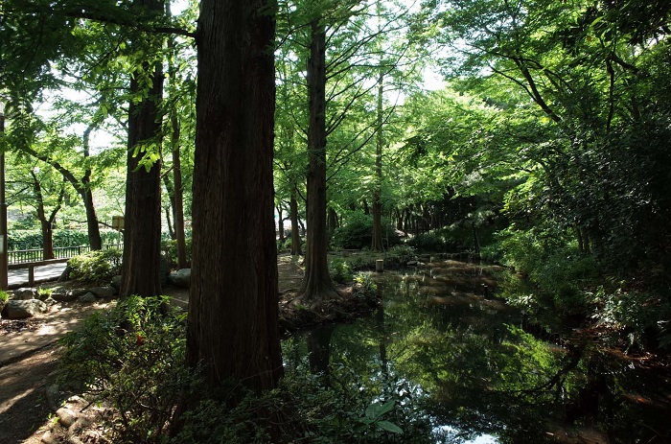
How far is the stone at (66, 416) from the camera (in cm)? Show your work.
Edge pixels: (57, 417), (77, 417)
Physical size ≈ 15.0 cm
Size in pixels = 77 - 57 = 20 px
Focal length ≈ 520 px
Distance = focal length · physical size / size in pixels = 520 · 15.0 / 20 = 390.0 cm
